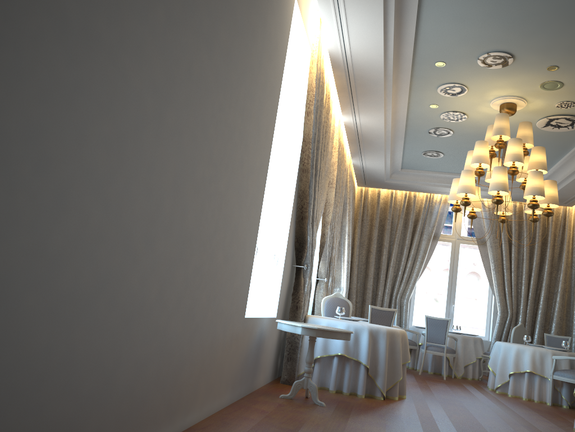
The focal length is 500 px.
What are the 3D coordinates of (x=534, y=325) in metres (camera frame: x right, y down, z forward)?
(5.62, 2.49, 11.31)

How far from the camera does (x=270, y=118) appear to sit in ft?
15.5

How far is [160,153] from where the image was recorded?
2.66 metres

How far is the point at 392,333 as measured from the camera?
20.2 ft

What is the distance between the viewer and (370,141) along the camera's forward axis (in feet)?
30.0

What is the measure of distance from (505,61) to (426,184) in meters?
5.47

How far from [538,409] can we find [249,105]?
6.06 metres

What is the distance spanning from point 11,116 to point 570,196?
37.6ft

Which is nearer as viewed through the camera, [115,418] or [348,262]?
[115,418]

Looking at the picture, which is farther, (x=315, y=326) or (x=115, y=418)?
(x=315, y=326)

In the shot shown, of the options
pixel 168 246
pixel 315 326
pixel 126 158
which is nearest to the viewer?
pixel 126 158

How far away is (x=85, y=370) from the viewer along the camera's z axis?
7.20 ft

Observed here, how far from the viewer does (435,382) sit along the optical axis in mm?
8423

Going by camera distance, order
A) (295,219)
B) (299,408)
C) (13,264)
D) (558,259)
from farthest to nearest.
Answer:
1. (558,259)
2. (295,219)
3. (299,408)
4. (13,264)

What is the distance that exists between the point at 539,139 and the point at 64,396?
8.62 m

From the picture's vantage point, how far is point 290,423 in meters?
4.06

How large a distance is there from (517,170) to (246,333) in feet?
14.3

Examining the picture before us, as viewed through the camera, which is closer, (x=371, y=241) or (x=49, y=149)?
(x=49, y=149)

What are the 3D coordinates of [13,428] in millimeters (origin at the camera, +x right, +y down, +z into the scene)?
(-990, 765, 1797)

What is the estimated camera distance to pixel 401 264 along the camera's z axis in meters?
11.9

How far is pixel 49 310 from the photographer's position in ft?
6.29

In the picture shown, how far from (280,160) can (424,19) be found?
2.33 m

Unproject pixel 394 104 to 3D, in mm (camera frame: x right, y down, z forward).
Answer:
(1683, -1745, 7836)
